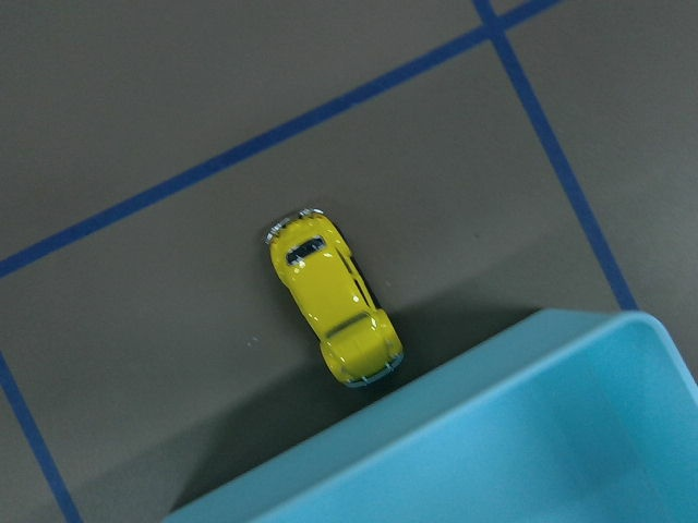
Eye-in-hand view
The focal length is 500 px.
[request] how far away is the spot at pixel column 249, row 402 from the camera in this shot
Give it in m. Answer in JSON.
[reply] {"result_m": 0.338}
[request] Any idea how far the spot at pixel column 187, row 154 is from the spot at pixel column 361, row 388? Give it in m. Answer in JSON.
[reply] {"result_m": 0.195}
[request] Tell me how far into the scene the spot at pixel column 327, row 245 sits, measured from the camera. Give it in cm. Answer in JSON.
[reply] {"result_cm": 30.5}
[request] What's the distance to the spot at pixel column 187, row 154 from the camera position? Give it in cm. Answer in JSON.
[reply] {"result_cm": 33.5}
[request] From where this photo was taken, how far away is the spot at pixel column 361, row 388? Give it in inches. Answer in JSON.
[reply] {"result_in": 13.2}
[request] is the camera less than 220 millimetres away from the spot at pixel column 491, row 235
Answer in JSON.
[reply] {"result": false}
